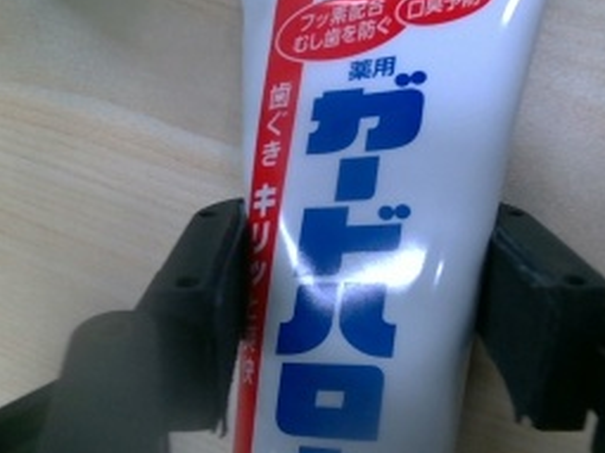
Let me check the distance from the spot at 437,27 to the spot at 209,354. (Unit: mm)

roughly 59 mm

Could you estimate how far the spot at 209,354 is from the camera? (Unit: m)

Approximately 0.072 m.

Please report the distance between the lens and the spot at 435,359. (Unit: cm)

7.9 cm, roughly.

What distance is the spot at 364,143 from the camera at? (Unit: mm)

The camera is 81 mm from the spot at 364,143.

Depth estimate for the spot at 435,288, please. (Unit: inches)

The camera is 3.1 in from the spot at 435,288.

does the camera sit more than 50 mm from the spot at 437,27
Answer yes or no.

Yes

